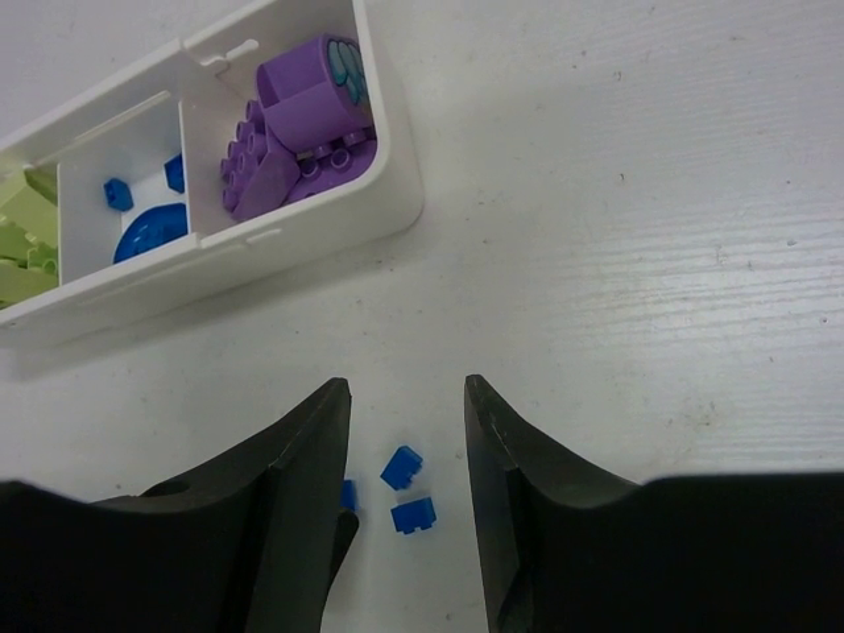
how far ahead of the gripper tips is the blue brick @ (400, 471) along its axis
(Unit: millimeters) Answer in a sentence. Answer: Along the tool axis, the blue brick @ (400, 471) sits beyond the tool tip by 10 mm.
The white three-compartment plastic tray @ (177, 102), left of the hand or right of it? Answer in a sentence. Answer: To center on the white three-compartment plastic tray @ (177, 102), the arm must translate left.
sideways move needed to align with the blue brick @ (400, 471), in millimeters? Answer in a sentence. Answer: The left/right displacement of the blue brick @ (400, 471) relative to the tool tip is 5 mm to the left.
How far must I push the gripper forward so the fingertips line up with the white three-compartment plastic tray @ (177, 102), in millimeters? Answer in a sentence. Answer: Along where the gripper points, the separation between its tips and the white three-compartment plastic tray @ (177, 102) is 159 mm.
